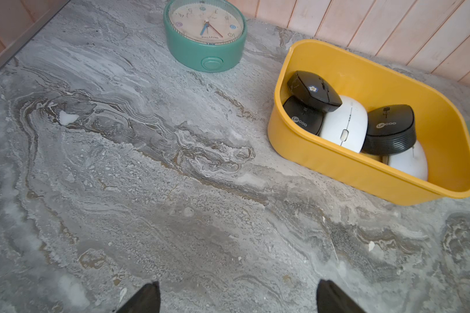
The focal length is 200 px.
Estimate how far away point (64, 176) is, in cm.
20.0
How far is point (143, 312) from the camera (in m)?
0.078
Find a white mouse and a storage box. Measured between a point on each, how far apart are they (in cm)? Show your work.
White mouse: at (344, 122), depth ≈ 25.5 cm
Storage box: at (362, 80), depth ≈ 28.3 cm
Offset across the image ≈ 7.7 cm
Depth offset = 28.3 - 25.5 = 2.8 cm
Total distance = sqrt(offset across the image^2 + depth offset^2) = sqrt(7.7^2 + 2.8^2) = 8.2 cm
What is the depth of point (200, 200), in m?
0.214
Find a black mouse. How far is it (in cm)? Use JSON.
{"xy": [304, 115], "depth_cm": 24.4}
